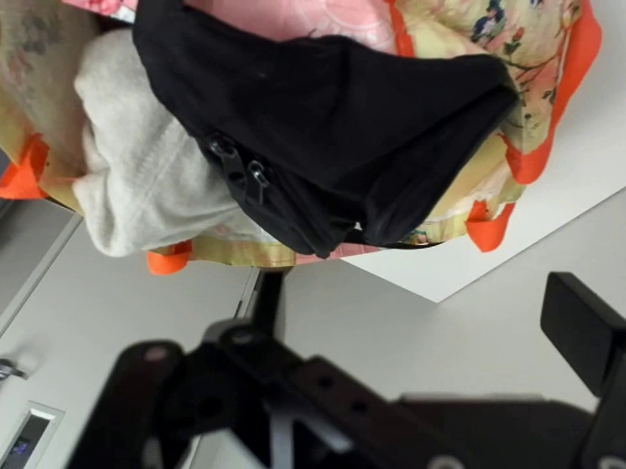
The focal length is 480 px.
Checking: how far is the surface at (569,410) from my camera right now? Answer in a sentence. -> The distance from the camera to the surface at (569,410) is 0.093 m.
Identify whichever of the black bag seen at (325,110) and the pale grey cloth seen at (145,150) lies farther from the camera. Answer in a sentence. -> Of the pair the black bag seen at (325,110) and the pale grey cloth seen at (145,150), the one farther out is the pale grey cloth.
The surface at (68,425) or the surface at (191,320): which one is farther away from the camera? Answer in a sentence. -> Between the surface at (191,320) and the surface at (68,425), the one that lies farther from the camera is the surface at (191,320).
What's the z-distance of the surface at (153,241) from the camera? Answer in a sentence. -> The surface at (153,241) is at a depth of 0.309 m.
